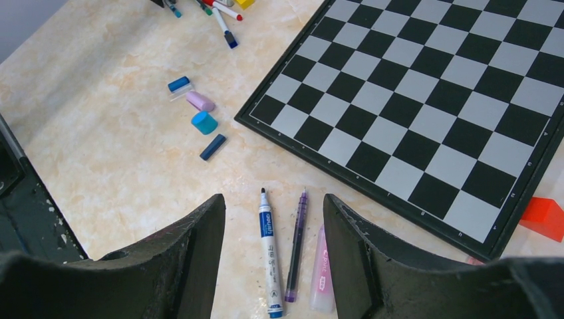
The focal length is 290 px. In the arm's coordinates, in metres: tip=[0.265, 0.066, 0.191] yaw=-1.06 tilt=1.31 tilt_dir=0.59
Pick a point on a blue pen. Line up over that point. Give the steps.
Blue pen: at (265, 215)
Spot straight below the gripper: (319, 248)
Gap right in the image ~ -0.058 m
Gap up in the image ~ 0.036 m
Image right, in the arm's axes = (cos(yaw), sin(yaw)) = (cos(-1.06), sin(-1.06)) = (0.489, -0.872)
Image up, in the arm's axes = (-sin(yaw), cos(yaw)) = (0.872, 0.489)
Move = gap right * image right + gap up * image up = -0.058 * (0.489, -0.872) + 0.036 * (0.872, 0.489) = (0.003, 0.068) m
Goal = tip + move = (0.265, 0.066) + (0.003, 0.068) = (0.268, 0.134) m
Distance to move = sqrt(0.003**2 + 0.068**2) = 0.068 m
Already lined up (within 0.02 m)? 0.068 >= 0.02, so no
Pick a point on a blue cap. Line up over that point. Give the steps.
Blue cap: at (204, 122)
Spot straight below the gripper: (319, 248)
Gap right in the image ~ -0.142 m
Gap up in the image ~ 0.163 m
Image right, in the arm's axes = (cos(yaw), sin(yaw)) = (cos(-1.06), sin(-1.06)) = (0.489, -0.872)
Image up, in the arm's axes = (-sin(yaw), cos(yaw)) = (0.872, 0.489)
Move = gap right * image right + gap up * image up = -0.142 * (0.489, -0.872) + 0.163 * (0.872, 0.489) = (0.073, 0.204) m
Goal = tip + move = (0.265, 0.066) + (0.073, 0.204) = (0.338, 0.270) m
Distance to move = sqrt(0.073**2 + 0.204**2) = 0.217 m
Already lined up (within 0.02 m)? 0.217 >= 0.02, so no
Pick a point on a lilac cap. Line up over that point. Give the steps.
Lilac cap: at (202, 103)
Spot straight below the gripper: (319, 248)
Gap right in the image ~ -0.151 m
Gap up in the image ~ 0.198 m
Image right, in the arm's axes = (cos(yaw), sin(yaw)) = (cos(-1.06), sin(-1.06)) = (0.489, -0.872)
Image up, in the arm's axes = (-sin(yaw), cos(yaw)) = (0.872, 0.489)
Move = gap right * image right + gap up * image up = -0.151 * (0.489, -0.872) + 0.198 * (0.872, 0.489) = (0.099, 0.228) m
Goal = tip + move = (0.265, 0.066) + (0.099, 0.228) = (0.364, 0.294) m
Distance to move = sqrt(0.099**2 + 0.228**2) = 0.249 m
Already lined up (within 0.02 m)? 0.249 >= 0.02, so no
